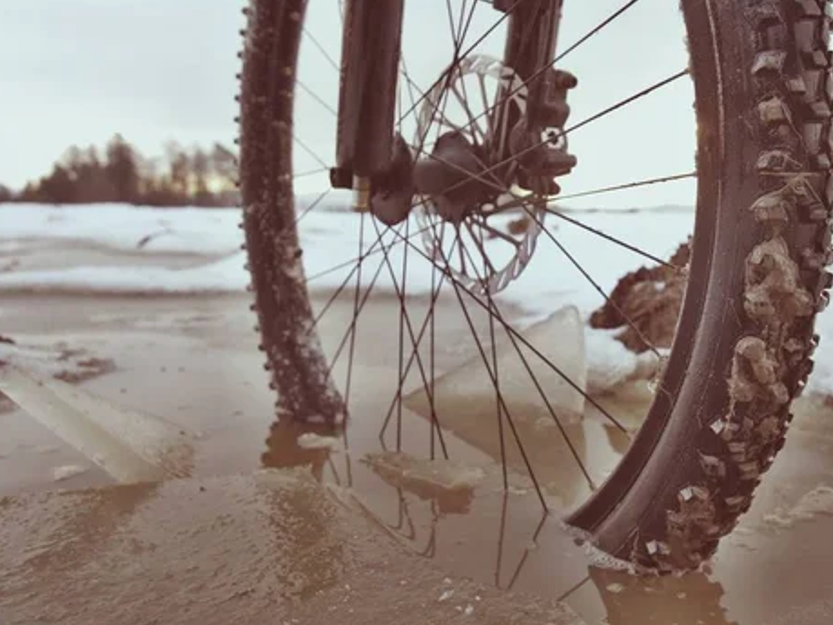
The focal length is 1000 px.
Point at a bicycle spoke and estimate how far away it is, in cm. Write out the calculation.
Position in the image: (547, 142)
Endpoints: (416, 204), (688, 73)
Span in pixels = √((688 − 416)² + (204 − 73)²) = 302 px
Physical span ≈ 20.0 cm
Distance from the camera = focal length × physical span / span in pixels = 1000 × 20.0 / 302 = 66.2 cm
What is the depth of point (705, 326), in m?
0.498
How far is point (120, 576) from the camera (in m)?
0.530
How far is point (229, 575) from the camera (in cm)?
53.4
